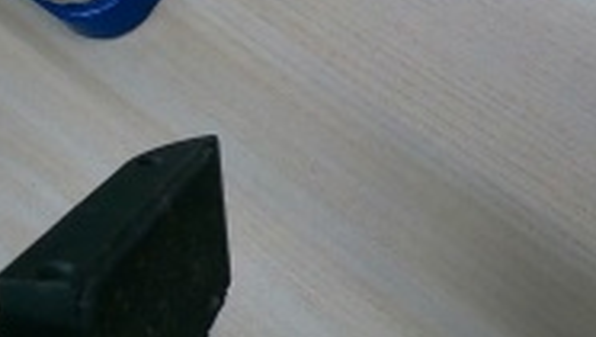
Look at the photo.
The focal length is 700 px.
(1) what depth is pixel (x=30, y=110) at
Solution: Approximately 196mm.
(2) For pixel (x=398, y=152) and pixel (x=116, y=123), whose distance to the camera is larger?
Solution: Pixel (x=116, y=123).
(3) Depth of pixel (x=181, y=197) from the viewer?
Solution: Approximately 86mm.
